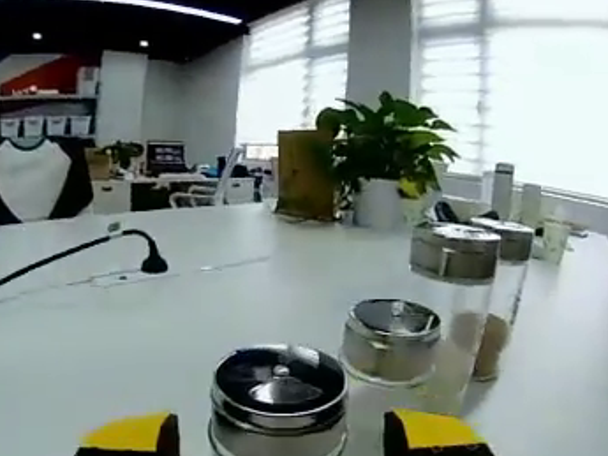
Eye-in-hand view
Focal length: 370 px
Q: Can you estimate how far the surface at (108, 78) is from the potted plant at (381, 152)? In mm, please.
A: Around 4780 mm, point to point.
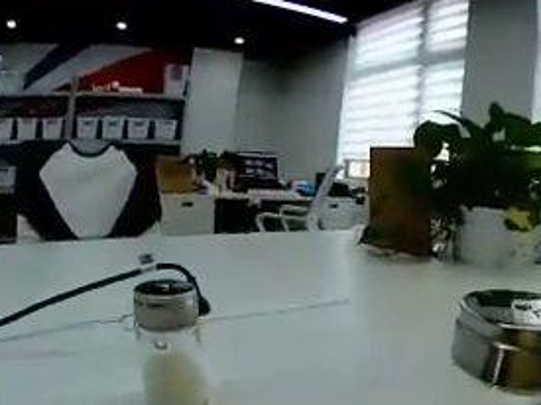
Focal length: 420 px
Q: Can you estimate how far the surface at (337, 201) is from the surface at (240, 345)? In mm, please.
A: Around 2831 mm, point to point.
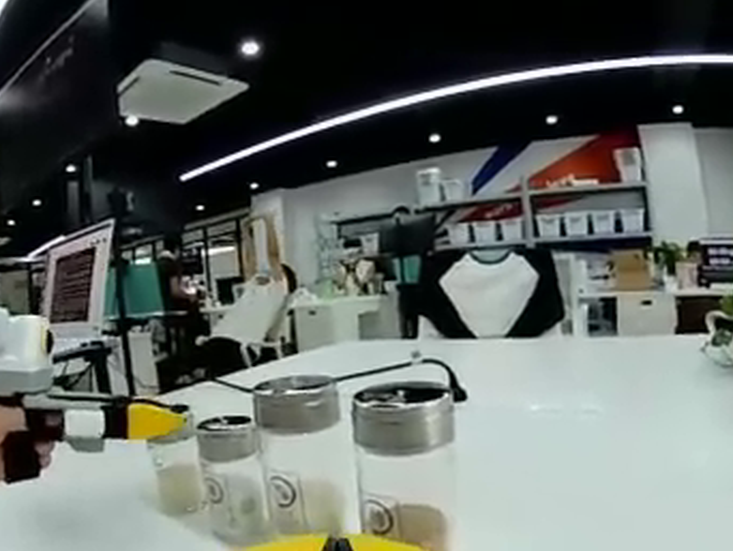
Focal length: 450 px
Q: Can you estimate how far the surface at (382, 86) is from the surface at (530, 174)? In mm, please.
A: Around 2076 mm, point to point.
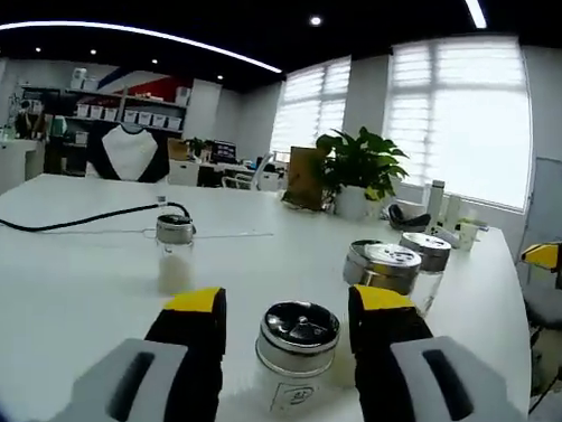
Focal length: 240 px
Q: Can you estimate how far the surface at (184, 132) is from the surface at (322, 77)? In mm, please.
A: Around 2983 mm, point to point.
